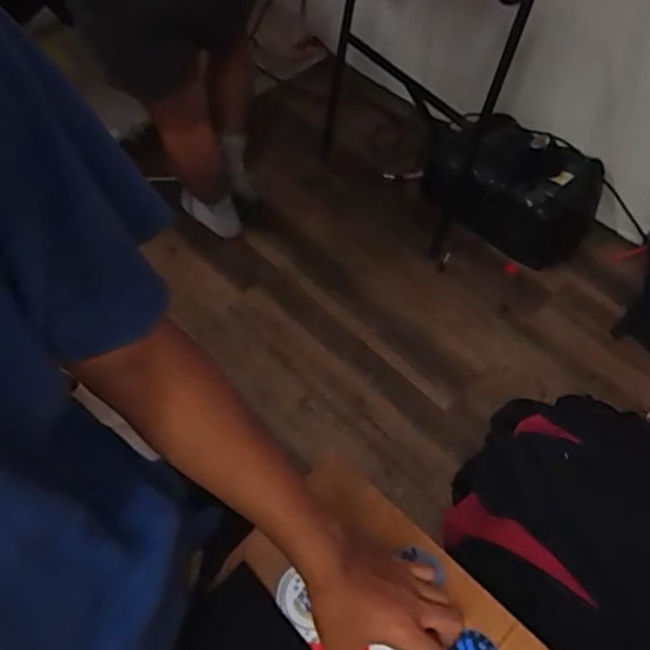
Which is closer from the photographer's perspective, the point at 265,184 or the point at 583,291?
the point at 583,291

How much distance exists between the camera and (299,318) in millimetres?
1731

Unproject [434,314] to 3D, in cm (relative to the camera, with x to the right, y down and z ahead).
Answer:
(31.3, -3.2, 174.7)

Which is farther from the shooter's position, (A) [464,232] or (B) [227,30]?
(A) [464,232]

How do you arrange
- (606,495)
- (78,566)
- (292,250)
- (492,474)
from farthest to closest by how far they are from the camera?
(292,250) > (492,474) > (606,495) > (78,566)

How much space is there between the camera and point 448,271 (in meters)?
1.83

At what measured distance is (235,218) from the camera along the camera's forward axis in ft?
6.04

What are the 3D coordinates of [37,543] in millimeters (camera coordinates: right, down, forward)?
(-156, 118, 363)

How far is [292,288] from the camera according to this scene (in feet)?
5.82

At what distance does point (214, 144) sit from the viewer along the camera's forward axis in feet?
5.10

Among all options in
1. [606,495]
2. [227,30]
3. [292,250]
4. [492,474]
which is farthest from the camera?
[292,250]

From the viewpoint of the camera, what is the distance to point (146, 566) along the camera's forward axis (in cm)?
46.4

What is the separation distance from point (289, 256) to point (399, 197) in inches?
16.33

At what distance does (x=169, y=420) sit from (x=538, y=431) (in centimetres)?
60.5

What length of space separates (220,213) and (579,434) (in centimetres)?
128.0

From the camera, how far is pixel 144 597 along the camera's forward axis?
0.47 meters

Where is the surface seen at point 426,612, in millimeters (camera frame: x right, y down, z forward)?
(89, 248, 554)

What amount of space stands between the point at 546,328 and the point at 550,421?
87.6 cm

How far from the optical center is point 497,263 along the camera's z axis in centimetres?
182.0

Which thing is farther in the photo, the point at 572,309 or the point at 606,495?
the point at 572,309

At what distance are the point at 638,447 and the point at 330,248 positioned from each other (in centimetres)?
118.3

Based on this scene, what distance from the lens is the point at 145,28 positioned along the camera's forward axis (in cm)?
127.5

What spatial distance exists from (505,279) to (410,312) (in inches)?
11.91
